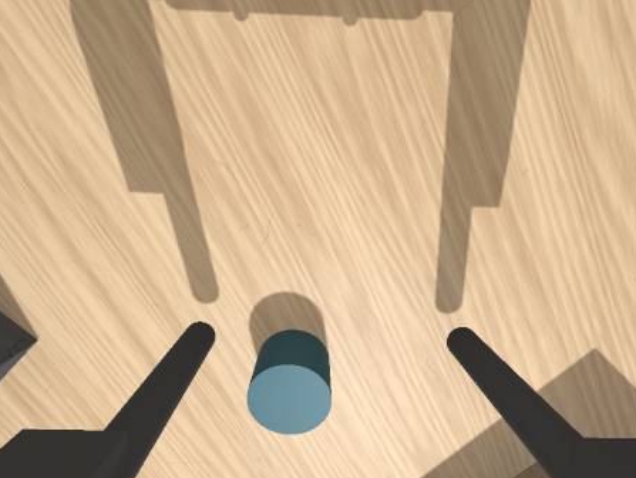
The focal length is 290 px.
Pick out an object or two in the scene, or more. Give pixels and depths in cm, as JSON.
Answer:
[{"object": "cylinder", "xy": [290, 383], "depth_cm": 11.9}]

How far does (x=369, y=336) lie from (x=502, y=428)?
0.292ft

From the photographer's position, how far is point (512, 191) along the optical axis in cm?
12.0

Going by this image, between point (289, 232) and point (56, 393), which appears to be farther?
point (56, 393)

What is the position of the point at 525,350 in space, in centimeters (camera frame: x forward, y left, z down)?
(14.2, -9.8, 5.2)

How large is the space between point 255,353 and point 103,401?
84 mm

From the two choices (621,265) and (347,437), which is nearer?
(621,265)

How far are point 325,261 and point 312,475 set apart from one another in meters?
0.124

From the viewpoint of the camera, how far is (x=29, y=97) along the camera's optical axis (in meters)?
0.109

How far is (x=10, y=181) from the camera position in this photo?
118 mm

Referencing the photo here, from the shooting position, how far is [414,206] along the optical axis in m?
0.122

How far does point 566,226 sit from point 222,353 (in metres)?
0.163

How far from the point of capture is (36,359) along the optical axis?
14.3cm

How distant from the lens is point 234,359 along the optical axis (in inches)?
5.64

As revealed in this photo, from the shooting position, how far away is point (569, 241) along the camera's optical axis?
0.414 feet

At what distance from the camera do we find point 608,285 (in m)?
0.132

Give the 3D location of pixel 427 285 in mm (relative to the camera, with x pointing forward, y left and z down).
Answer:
(132, -49, 20)
